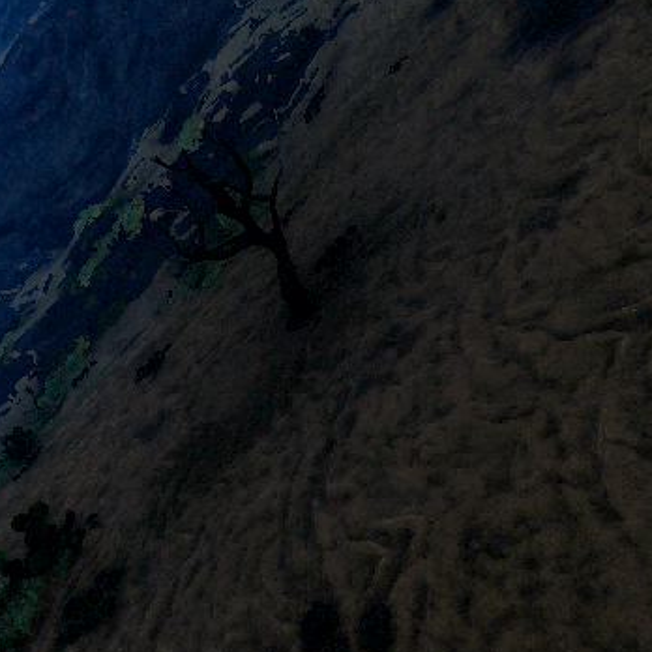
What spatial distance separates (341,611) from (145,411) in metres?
5.50

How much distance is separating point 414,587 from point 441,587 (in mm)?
137

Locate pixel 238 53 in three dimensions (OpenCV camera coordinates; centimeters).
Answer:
(-235, -735, 1529)

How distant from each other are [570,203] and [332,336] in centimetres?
208

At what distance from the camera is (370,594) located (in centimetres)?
271

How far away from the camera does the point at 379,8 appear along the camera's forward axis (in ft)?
37.3

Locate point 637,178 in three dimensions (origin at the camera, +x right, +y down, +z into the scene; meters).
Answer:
(1.69, -0.81, 3.24)

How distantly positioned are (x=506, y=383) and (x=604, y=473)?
0.77 meters

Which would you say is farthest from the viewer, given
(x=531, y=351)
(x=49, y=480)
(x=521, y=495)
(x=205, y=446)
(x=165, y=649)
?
(x=49, y=480)

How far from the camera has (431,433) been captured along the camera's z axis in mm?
3090

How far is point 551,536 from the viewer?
2.23 m

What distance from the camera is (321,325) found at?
5.18 m

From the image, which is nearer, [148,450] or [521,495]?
[521,495]

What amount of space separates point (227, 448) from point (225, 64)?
13452mm

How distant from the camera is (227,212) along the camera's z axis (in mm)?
5391

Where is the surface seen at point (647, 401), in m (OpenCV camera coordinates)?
(1.19, 0.27, 2.32)

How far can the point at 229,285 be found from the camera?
9192 mm

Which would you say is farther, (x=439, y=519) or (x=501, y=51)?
(x=501, y=51)

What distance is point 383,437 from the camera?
342 cm

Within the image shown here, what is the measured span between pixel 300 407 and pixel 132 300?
450 inches

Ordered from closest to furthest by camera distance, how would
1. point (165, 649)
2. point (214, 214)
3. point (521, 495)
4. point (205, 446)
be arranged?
point (521, 495)
point (165, 649)
point (205, 446)
point (214, 214)

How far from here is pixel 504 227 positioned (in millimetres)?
3974

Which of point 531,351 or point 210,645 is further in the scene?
point 210,645
